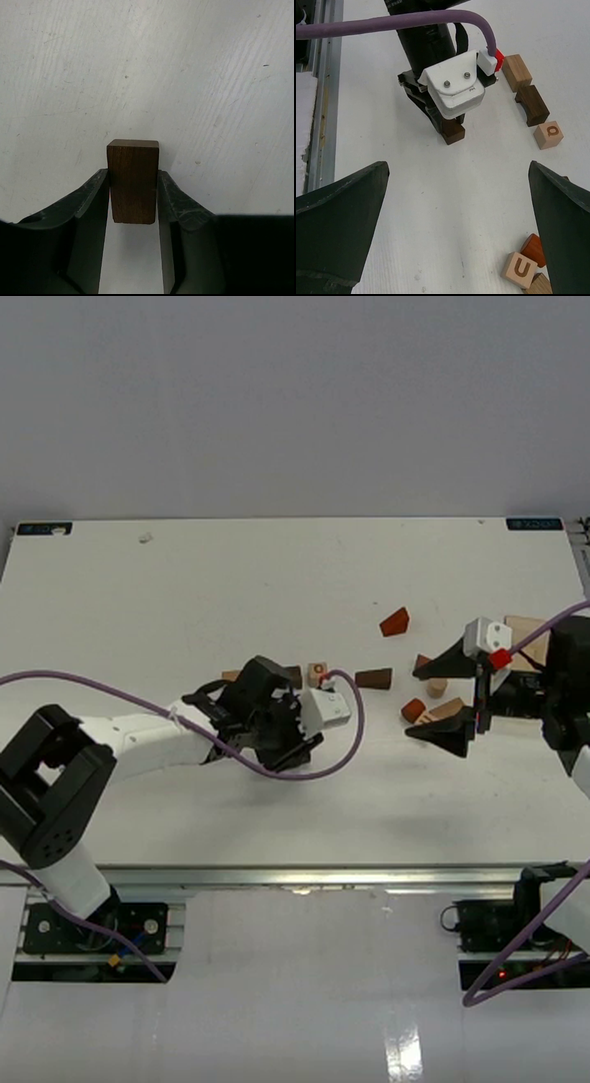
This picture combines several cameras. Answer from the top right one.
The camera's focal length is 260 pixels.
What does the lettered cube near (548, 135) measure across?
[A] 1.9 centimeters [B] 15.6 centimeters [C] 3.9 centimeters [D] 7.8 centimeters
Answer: [C] 3.9 centimeters
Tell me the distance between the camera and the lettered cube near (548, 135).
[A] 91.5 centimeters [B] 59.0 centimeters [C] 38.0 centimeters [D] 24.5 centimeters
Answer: [C] 38.0 centimeters
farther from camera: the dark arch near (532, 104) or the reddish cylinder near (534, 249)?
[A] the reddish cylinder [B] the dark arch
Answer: [B] the dark arch
